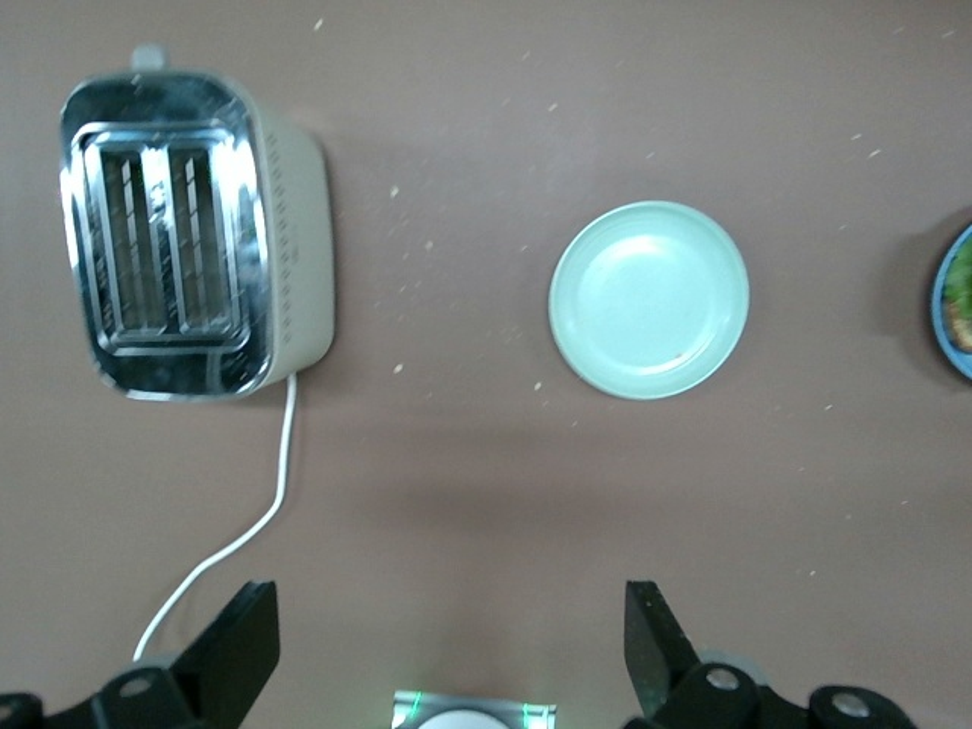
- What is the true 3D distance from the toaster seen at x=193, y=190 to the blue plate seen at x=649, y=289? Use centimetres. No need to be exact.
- 43 cm
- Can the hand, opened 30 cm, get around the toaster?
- yes
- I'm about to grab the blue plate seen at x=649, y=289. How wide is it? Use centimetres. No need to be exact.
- 20 cm
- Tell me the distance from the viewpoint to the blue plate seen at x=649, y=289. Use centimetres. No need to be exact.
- 60 cm
